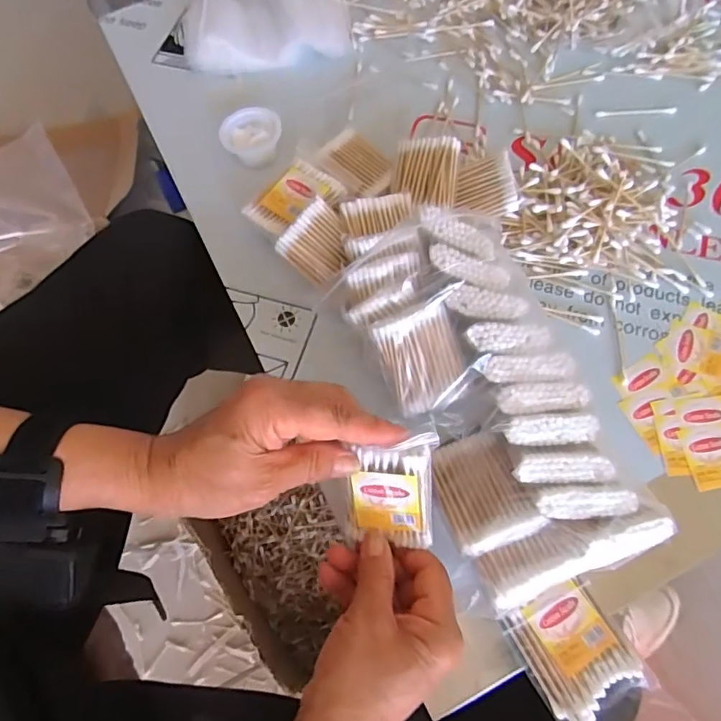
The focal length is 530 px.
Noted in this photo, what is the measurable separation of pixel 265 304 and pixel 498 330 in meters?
0.196

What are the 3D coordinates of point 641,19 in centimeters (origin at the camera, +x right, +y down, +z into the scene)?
(27.1, -32.9, 51.4)

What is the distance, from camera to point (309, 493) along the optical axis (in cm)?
76.9

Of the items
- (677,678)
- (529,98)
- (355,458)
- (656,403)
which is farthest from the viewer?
(677,678)

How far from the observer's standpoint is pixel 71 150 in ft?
3.801

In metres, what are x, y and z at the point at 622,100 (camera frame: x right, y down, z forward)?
(0.244, -0.243, 0.498)

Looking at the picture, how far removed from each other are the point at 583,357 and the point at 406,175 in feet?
0.672

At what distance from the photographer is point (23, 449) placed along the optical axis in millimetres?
265

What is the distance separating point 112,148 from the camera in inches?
44.85

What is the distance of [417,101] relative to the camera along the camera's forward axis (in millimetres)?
509

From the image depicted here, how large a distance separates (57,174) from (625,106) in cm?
92.3

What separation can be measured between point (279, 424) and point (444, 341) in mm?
141

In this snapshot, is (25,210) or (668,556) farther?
(25,210)

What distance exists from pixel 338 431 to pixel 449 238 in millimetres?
165

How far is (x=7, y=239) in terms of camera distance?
37.37 inches

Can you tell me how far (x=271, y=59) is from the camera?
0.528 metres

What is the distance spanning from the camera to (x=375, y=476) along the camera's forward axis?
30.8cm

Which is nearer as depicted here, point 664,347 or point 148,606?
point 664,347

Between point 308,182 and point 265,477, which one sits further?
point 308,182

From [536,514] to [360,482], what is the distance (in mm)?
110

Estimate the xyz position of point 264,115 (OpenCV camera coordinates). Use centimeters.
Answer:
(-8.7, -22.3, 48.4)

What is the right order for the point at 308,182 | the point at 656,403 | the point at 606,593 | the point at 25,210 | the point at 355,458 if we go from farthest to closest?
1. the point at 25,210
2. the point at 308,182
3. the point at 656,403
4. the point at 606,593
5. the point at 355,458

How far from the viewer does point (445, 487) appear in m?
0.341
